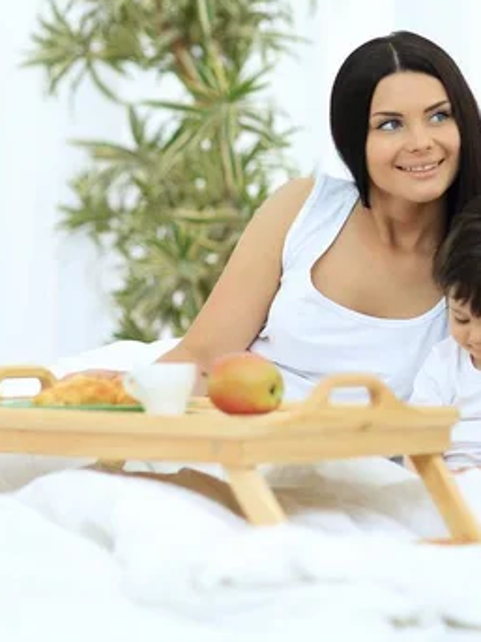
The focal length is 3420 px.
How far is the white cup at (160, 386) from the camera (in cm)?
359.7
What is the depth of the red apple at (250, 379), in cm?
354.1
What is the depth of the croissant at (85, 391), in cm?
370.6
